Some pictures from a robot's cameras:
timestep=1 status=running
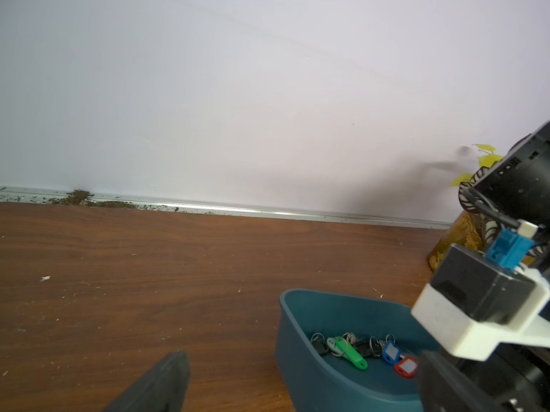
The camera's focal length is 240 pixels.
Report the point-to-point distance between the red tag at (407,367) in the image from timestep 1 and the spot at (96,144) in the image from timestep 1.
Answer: 0.554 meters
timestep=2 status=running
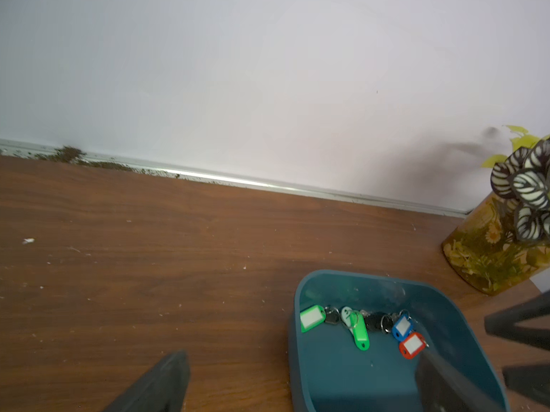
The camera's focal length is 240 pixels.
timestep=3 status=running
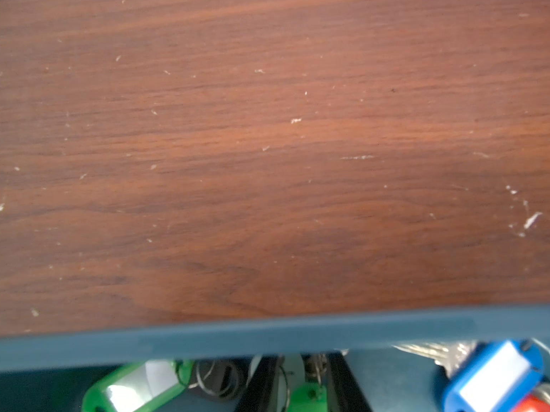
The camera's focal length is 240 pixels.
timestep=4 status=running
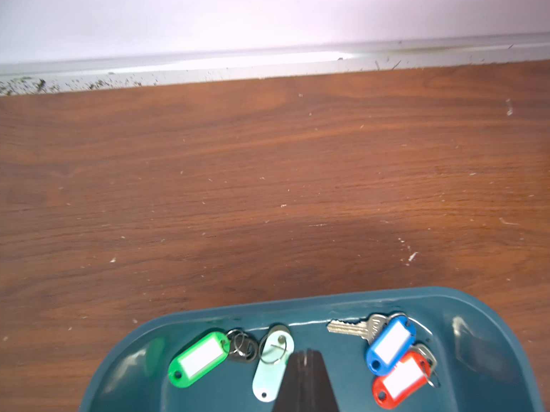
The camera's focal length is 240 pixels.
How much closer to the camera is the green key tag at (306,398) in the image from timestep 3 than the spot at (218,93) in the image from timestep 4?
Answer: 0.178 meters
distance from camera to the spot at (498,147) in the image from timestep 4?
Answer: 0.230 meters
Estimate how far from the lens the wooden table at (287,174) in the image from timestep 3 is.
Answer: 0.120 meters
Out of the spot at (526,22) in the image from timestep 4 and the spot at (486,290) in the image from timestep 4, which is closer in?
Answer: The spot at (486,290) in the image from timestep 4
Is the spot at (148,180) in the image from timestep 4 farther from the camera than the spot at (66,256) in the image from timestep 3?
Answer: Yes
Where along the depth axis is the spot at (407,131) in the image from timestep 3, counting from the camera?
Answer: 0.118 meters
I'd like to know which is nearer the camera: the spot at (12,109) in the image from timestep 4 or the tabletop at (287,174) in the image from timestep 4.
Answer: The tabletop at (287,174) in the image from timestep 4
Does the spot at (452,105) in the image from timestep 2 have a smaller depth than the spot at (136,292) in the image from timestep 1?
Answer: No
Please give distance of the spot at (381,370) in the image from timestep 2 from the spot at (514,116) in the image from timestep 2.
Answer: 0.555 meters
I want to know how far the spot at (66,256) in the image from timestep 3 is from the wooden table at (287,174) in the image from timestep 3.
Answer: 0.111 meters
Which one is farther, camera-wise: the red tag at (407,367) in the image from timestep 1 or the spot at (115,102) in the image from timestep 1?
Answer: The spot at (115,102) in the image from timestep 1
